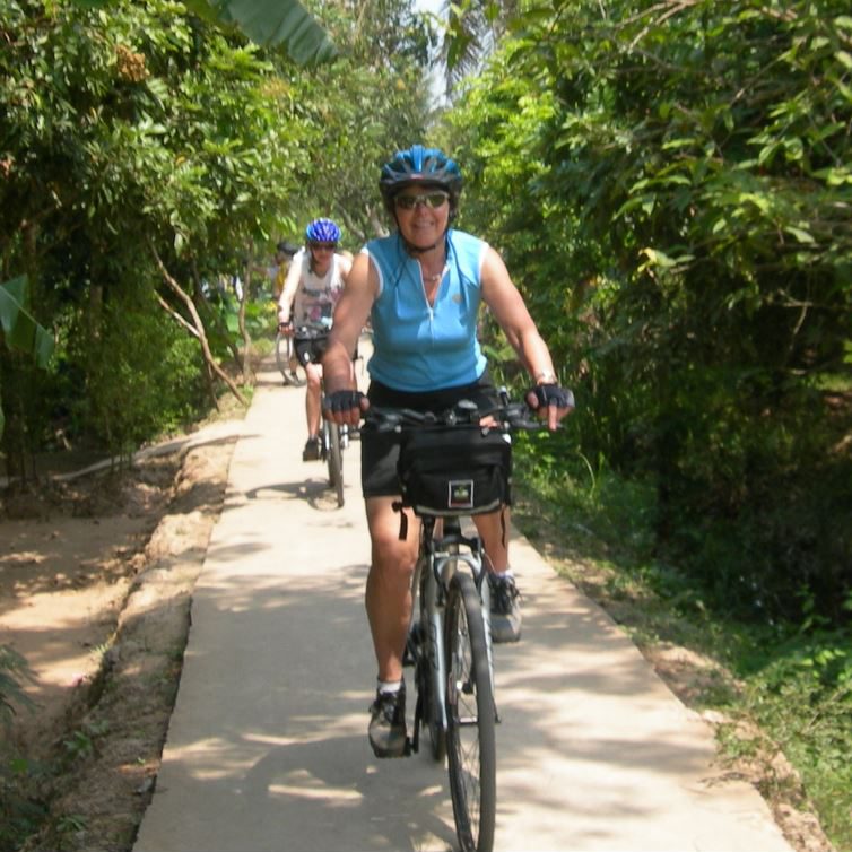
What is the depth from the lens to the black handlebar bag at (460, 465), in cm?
446.1
